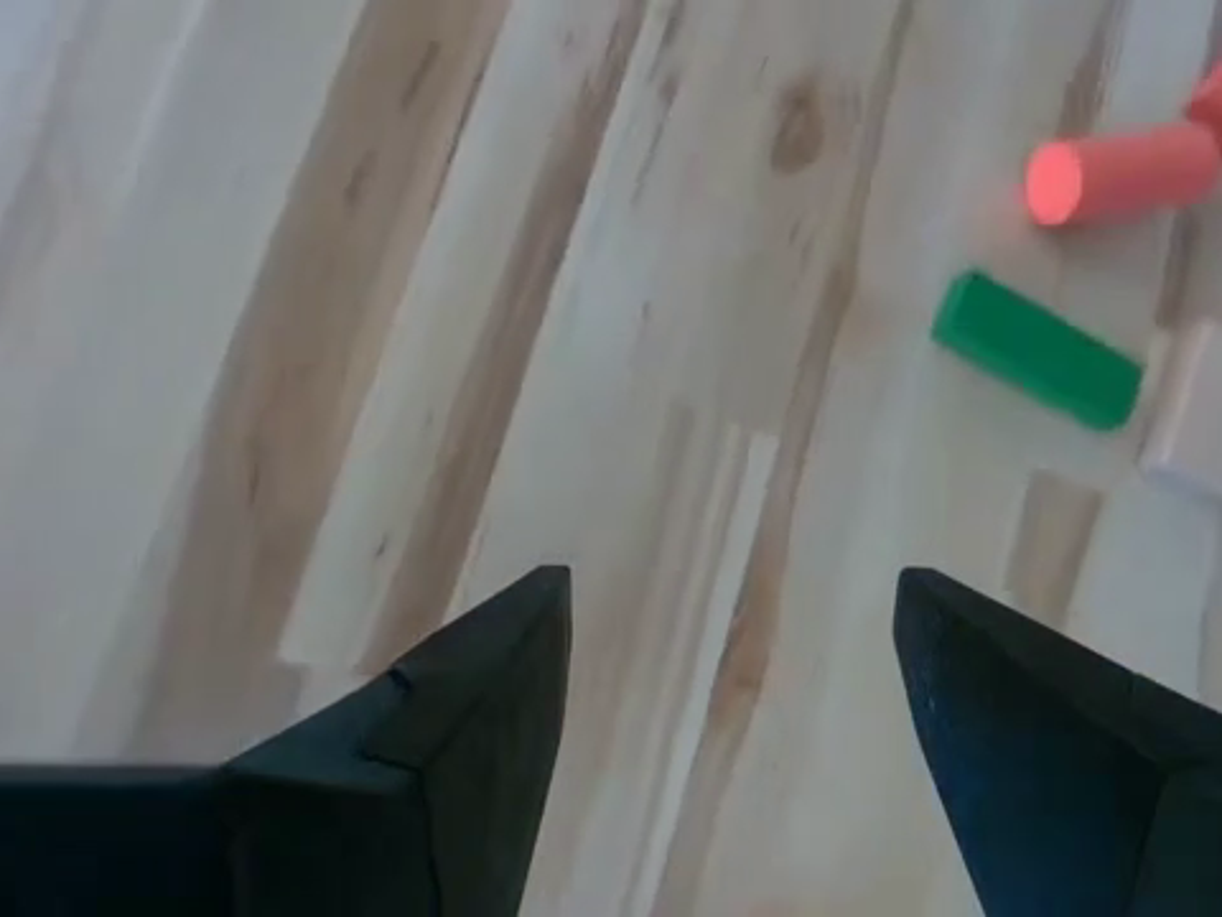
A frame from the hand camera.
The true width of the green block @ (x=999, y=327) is 2.7 cm.
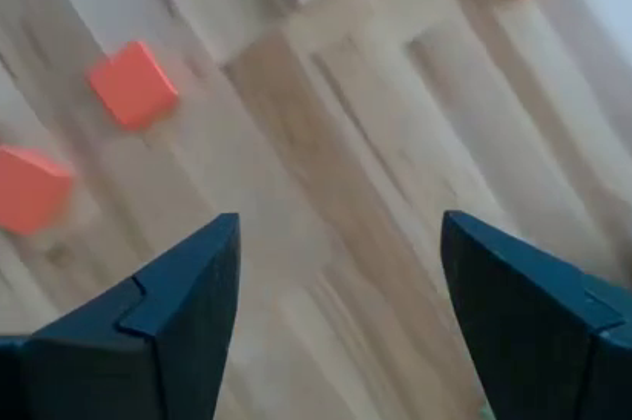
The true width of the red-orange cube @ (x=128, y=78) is 2.9 cm.
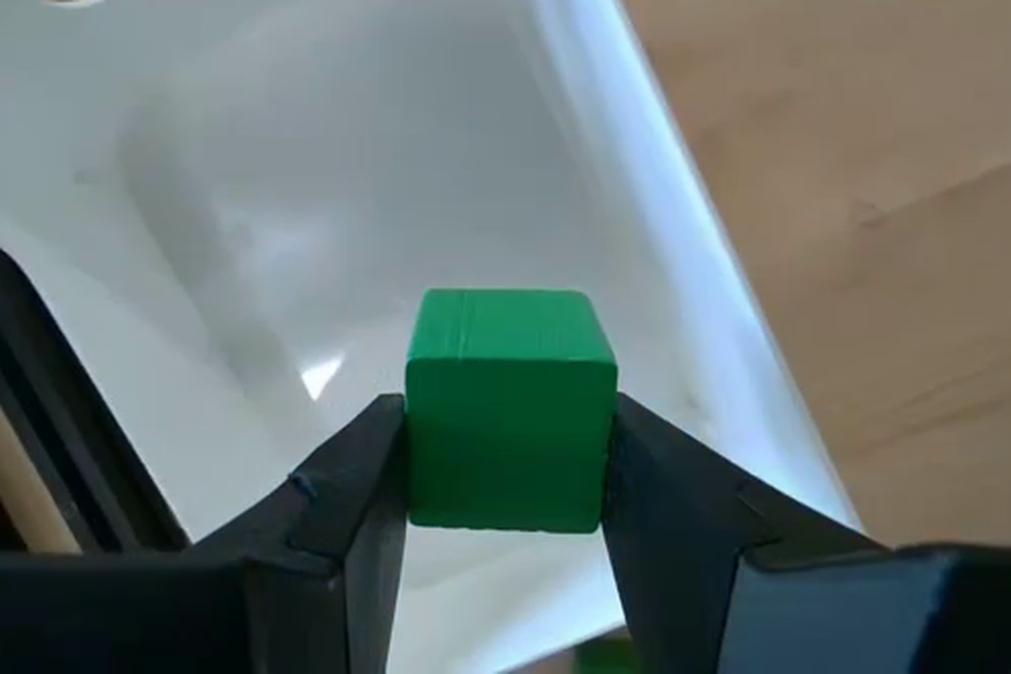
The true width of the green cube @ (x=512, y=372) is 2.9 cm.
